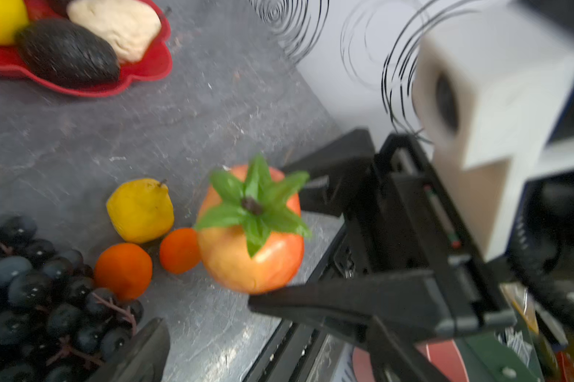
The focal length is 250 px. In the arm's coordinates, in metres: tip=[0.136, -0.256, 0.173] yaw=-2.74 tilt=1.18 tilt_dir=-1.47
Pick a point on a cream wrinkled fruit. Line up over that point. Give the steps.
Cream wrinkled fruit: pixel (121, 19)
Going straight down, the gripper lands at: (147, 356)
Error right in the image: about -0.120 m
Error up in the image: about 0.285 m
Image right, in the arm's axes = (cos(yaw), sin(yaw)) = (cos(-2.74), sin(-2.74)) = (-0.920, -0.391)
Image up, in the arm's axes = (-sin(yaw), cos(yaw)) = (0.391, -0.920)
Move = error right * image right + error up * image up = -0.120 * (-0.920, -0.391) + 0.285 * (0.391, -0.920) = (0.222, -0.215) m
Target = tip + move = (0.136, -0.256) + (0.222, -0.215) = (0.358, -0.471) m
Distance to move = sqrt(0.222^2 + (-0.215)^2) = 0.309 m
Lined up before moving (within 0.02 m)? 0.309 >= 0.02, so no
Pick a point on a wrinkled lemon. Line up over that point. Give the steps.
Wrinkled lemon: pixel (140, 208)
Going straight down, the gripper lands at: (147, 356)
Error right in the image: about -0.043 m
Error up in the image: about 0.096 m
Image right, in the arm's axes = (cos(yaw), sin(yaw)) = (cos(-2.74), sin(-2.74)) = (-0.920, -0.391)
Image up, in the arm's axes = (-sin(yaw), cos(yaw)) = (0.391, -0.920)
Move = error right * image right + error up * image up = -0.043 * (-0.920, -0.391) + 0.096 * (0.391, -0.920) = (0.077, -0.072) m
Target = tip + move = (0.136, -0.256) + (0.077, -0.072) = (0.213, -0.328) m
Distance to move = sqrt(0.077^2 + (-0.072)^2) = 0.105 m
Lined up before moving (within 0.02 m)? 0.105 >= 0.02, so no
